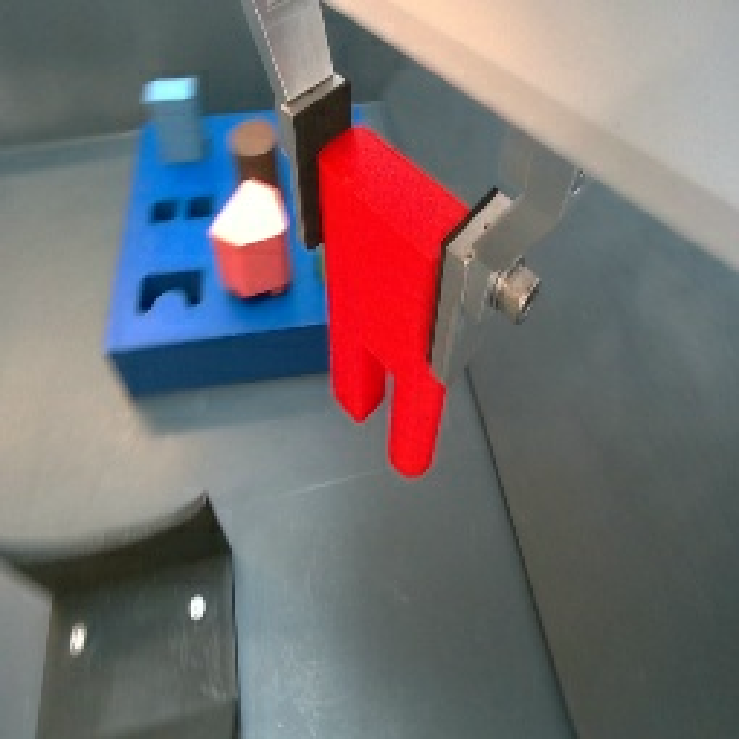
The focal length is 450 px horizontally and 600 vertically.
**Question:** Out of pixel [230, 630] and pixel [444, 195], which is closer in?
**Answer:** Pixel [444, 195]

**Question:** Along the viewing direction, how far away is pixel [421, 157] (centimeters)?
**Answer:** 50.1 centimetres

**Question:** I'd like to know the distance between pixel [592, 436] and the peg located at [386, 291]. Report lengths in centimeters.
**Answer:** 22.9 centimetres

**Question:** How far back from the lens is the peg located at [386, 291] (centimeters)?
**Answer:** 14.0 centimetres

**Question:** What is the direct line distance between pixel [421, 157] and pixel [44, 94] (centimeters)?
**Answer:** 42.5 centimetres

